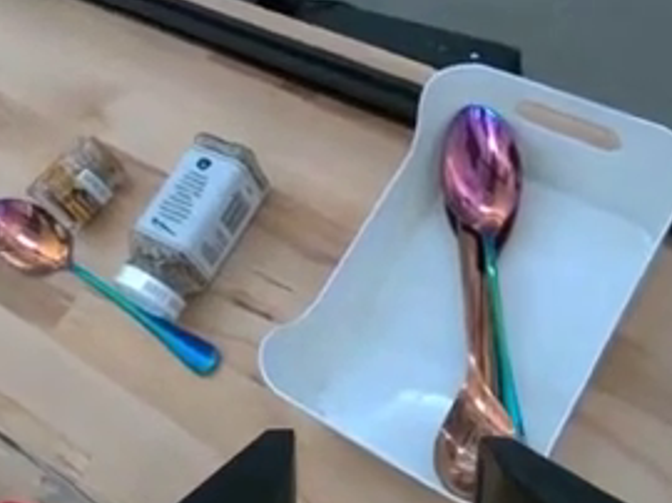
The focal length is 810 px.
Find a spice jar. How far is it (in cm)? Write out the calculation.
Location: (190, 227)
Edge pixels: (137, 304), (247, 147)
Span in pixels = √((247 - 137)² + (304 - 147)²) = 192 px
True span ≈ 11.3 cm
Depth = focal length × true span / span in pixels = 810 × 11.3 / 192 = 47.7 cm
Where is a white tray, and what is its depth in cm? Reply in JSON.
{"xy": [359, 362], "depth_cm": 44.8}
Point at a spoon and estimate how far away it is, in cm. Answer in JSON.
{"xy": [28, 240], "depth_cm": 51.9}
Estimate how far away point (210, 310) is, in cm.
49.2
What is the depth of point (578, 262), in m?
0.437
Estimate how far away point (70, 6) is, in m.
0.626
